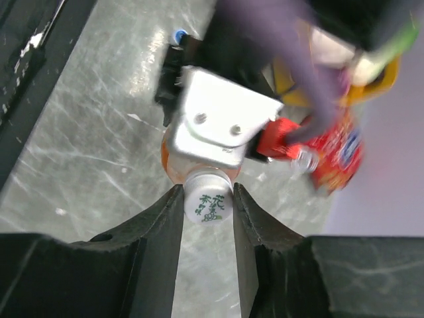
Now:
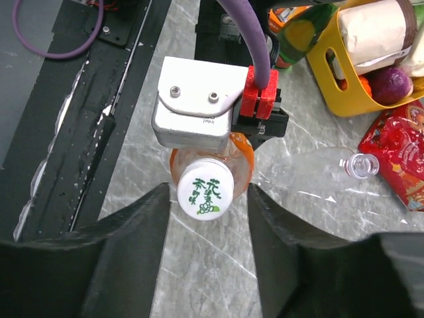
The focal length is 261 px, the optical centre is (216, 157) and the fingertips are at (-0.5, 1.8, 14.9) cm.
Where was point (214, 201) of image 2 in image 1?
[218, 211]
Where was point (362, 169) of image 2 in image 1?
[303, 164]
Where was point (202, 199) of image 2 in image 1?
[207, 211]
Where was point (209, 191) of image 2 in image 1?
[214, 204]
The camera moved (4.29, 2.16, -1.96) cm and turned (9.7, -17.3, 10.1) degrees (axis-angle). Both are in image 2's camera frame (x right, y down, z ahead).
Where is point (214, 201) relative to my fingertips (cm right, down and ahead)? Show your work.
Same point in image 1: (218, 211)
Lens distortion: small
Without the rotation = (218, 211) rotated by (-9.7, 17.3, -10.1) degrees = (317, 255)
Shift in x = 317 - 214 = 103 px
Pixels from centre = 317 - 216 = 101 px
Depth = (focal length × move right - pixels from centre × move ahead) / shift = (261 × 4.29 - 101 × (-1.96)) / 103 = (1119.69 - (-197.96)) / 103 = 1317.65 / 103 = 12.8 cm
Right of the camera = (x - centre x) × depth / focal length = (214 - 216) × 12.8 / 261 = -0.1 cm
Down from the camera = (y - centre y) × depth / focal length = (201 - 157) × 12.8 / 261 = 2.2 cm
Offset = (right, down, depth) - fingertips = (-0.1, 2.2, 12.8) - (-0.5, 1.8, 14.9) = (0.4, 0.4, -2.1) cm
Would the fingertips close on that exact spot? maybe
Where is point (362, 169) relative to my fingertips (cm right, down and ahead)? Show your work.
Same point in image 1: (303, 164)
Lens distortion: small
Without the rotation = (303, 164) rotated by (-9.7, 17.3, -10.1) degrees = (410, 188)
Shift in x = 410 - 362 = 48 px
Pixels from centre = 410 - 216 = 194 px
Depth = (focal length × move right - pixels from centre × move ahead) / shift = (261 × 4.29 - 194 × (-1.96)) / 48 = (1119.69 - (-380.24)) / 48 = 1499.93 / 48 = 31.2 cm
Right of the camera = (x - centre x) × depth / focal length = (362 - 216) × 31.2 / 261 = 17.5 cm
Down from the camera = (y - centre y) × depth / focal length = (169 - 157) × 31.2 / 261 = 1.4 cm
Offset = (right, down, depth) - fingertips = (17.5, 1.4, 31.2) - (-0.5, 1.8, 14.9) = (18.0, -0.4, 16.3) cm
Would the fingertips close on that exact spot? no
